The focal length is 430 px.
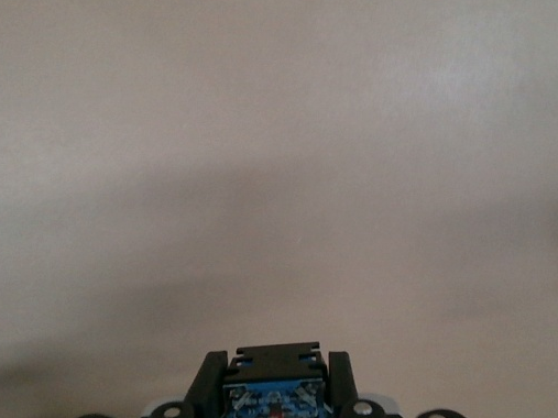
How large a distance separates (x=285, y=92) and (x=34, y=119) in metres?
0.201

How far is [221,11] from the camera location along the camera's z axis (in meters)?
0.327

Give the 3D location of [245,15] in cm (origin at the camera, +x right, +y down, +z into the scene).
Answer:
(-2.5, -14.6, 32.6)

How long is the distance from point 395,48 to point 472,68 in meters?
0.062

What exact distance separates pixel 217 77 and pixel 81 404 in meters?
0.314

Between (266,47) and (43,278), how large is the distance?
269mm

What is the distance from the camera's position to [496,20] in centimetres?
31.5

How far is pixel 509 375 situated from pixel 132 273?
0.343 meters

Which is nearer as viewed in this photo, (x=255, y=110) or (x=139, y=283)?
(x=255, y=110)

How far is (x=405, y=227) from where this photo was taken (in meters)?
0.347

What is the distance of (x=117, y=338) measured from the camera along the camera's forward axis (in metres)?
0.379

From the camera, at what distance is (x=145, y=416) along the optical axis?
123 mm

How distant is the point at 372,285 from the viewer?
14.04 inches

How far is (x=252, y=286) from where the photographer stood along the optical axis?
1.192 feet

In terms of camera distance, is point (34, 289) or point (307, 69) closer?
point (307, 69)

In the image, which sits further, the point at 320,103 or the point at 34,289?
the point at 34,289

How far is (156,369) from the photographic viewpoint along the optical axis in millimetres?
381

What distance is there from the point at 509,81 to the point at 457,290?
174 mm

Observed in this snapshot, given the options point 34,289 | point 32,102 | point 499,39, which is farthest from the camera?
point 34,289

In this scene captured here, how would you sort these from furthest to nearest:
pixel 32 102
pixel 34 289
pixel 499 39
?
pixel 34 289 → pixel 32 102 → pixel 499 39

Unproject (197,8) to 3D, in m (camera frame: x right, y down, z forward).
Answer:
(-0.061, -0.152, 0.328)

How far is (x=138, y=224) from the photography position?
36.0cm

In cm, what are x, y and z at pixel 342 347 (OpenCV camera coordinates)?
(5.6, 12.1, 36.8)
